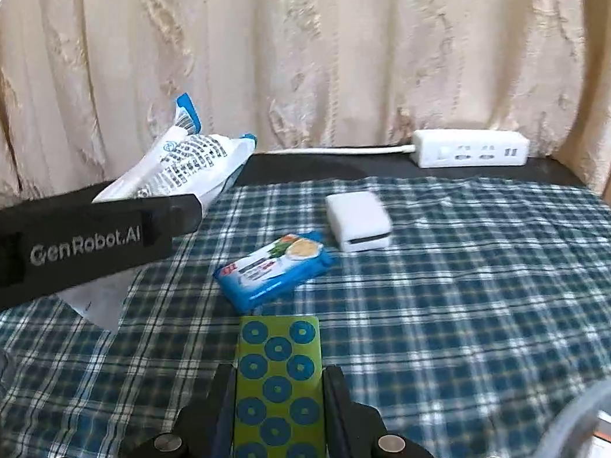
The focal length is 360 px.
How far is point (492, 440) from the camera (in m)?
0.166
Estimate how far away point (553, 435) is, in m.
0.129
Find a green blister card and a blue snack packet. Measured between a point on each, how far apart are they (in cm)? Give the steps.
Green blister card: pixel (277, 400), depth ~ 10.8 cm
Blue snack packet: pixel (271, 272), depth ~ 26.9 cm
Difference across the image ~ 4.5 cm
Depth difference = 26.9 - 10.8 = 16.1 cm
Straight-line distance = sqrt(difference across the image**2 + depth difference**2) = sqrt(4.5**2 + 16.1**2) = 16.7 cm
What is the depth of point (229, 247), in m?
0.334
